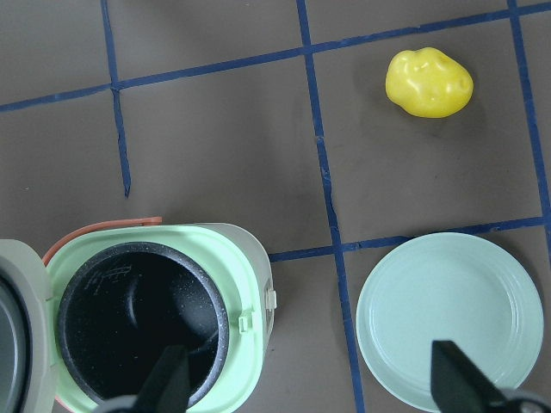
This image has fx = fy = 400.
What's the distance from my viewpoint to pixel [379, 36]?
Roughly 468 mm.
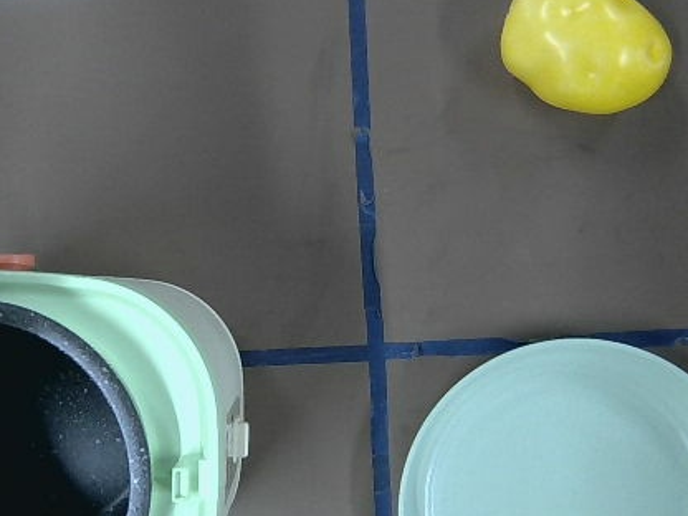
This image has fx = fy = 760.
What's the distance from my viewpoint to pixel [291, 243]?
Roughly 465 mm.
